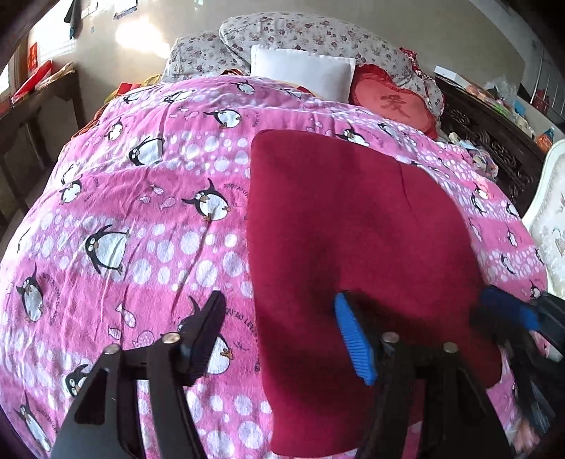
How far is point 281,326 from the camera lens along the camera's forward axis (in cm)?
11.1

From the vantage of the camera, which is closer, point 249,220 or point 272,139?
point 249,220

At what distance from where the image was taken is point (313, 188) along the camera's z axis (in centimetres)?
15.5

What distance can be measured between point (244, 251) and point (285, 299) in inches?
3.26

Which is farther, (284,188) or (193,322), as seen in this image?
(284,188)

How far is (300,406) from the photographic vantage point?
3.59 inches

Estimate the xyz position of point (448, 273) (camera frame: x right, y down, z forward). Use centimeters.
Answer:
(11.8, 2.6, 11.8)

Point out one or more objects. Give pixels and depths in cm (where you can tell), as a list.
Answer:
- dark desk (35, 99)
- white chair (551, 219)
- dark red garment (335, 254): 13.4 cm
- dark carved headboard (494, 141)
- pink penguin bedspread (141, 219): 18.5 cm
- white cushion (303, 71): 59.5 cm

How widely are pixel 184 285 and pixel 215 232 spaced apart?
59 mm

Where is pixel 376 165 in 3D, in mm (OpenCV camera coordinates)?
(86, -65, 175)

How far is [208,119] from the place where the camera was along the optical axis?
241 mm

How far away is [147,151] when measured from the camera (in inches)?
8.76

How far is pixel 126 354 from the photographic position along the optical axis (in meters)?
0.06

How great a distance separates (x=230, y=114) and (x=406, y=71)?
0.98 meters

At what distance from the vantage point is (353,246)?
0.14m

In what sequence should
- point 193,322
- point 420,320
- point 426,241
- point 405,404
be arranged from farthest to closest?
point 426,241 > point 420,320 > point 193,322 > point 405,404

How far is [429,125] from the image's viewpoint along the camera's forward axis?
2.114ft

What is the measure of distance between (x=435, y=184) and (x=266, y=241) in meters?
0.17
